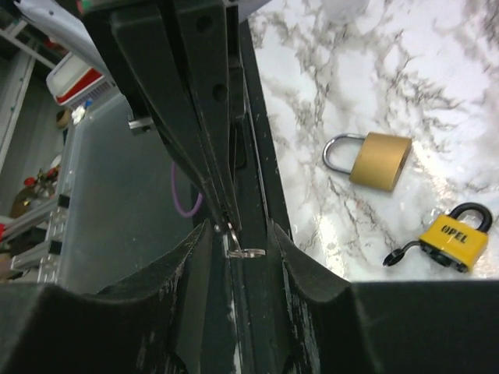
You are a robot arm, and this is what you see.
1. For a loop over y counting up from 0 in top-left-origin pixel coordinates, which is reached first, the yellow padlock located at (454, 245) or the brass padlock located at (383, 152)?
the brass padlock
2. If you spun the picture half a turn, which of the brass padlock located at (383, 152) or the yellow padlock located at (454, 245) would sit lower in the frame?
the brass padlock
